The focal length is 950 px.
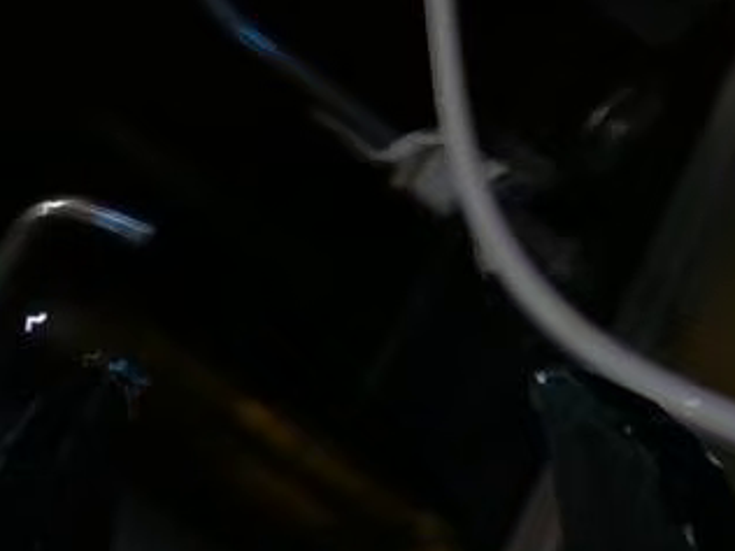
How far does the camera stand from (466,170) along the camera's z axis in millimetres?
367

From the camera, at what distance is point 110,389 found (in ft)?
0.296

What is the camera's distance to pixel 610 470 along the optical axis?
8.9 centimetres

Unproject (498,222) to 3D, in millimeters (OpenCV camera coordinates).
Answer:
(47, -20, 353)

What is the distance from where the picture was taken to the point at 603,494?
3.58 inches

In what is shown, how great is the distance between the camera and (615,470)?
0.088 m

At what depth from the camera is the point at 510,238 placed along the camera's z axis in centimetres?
35.1

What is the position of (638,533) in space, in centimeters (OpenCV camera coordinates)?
(2.3, 2.2, 8.5)

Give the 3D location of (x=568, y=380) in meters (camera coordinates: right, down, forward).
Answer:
(0.022, 0.011, 0.106)

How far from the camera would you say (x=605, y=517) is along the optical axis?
0.298 feet

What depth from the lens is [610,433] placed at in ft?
0.292

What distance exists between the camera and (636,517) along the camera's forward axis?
0.085 metres
